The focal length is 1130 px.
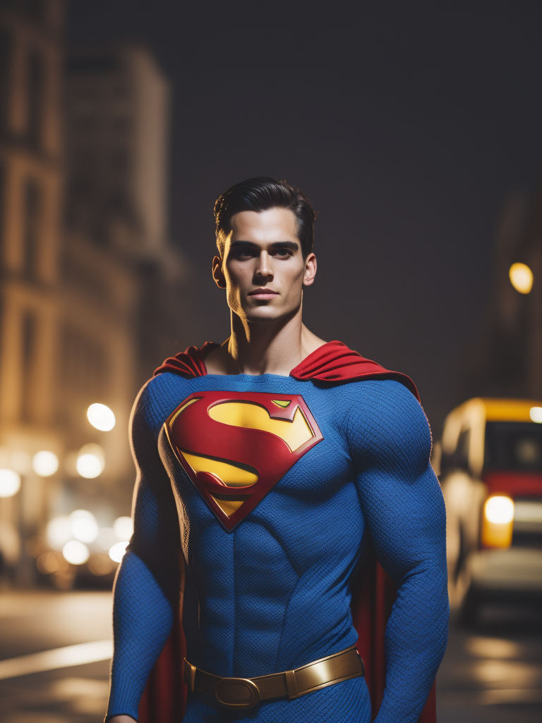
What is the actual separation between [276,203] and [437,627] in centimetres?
115

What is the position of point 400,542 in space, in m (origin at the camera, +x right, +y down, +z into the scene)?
(0.32, 0.44, 2.77)

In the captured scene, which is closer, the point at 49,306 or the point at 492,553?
the point at 492,553

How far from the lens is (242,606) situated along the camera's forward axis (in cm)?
279

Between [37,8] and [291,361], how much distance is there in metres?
53.9

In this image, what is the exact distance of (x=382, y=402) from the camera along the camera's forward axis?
2768mm

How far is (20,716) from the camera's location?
7574mm

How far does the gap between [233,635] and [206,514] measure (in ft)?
1.00

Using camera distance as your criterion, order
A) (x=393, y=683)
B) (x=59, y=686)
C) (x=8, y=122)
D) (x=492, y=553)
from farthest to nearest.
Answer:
(x=8, y=122), (x=492, y=553), (x=59, y=686), (x=393, y=683)

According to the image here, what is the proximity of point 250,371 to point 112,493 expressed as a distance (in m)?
66.1

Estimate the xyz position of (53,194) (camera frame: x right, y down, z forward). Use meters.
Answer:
(-10.18, -7.83, 53.03)

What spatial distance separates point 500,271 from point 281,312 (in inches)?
2436

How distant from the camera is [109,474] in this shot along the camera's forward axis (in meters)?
75.7

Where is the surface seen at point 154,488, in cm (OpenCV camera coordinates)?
(-32, 35, 311)

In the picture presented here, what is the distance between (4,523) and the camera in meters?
45.4

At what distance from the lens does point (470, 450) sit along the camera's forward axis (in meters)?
13.3

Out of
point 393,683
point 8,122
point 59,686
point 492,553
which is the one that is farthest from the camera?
point 8,122

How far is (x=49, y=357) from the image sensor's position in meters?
52.0

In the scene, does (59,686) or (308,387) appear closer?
(308,387)

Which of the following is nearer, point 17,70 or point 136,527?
point 136,527

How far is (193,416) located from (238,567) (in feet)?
1.29

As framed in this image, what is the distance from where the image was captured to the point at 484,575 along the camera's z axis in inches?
480

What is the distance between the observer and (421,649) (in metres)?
2.75
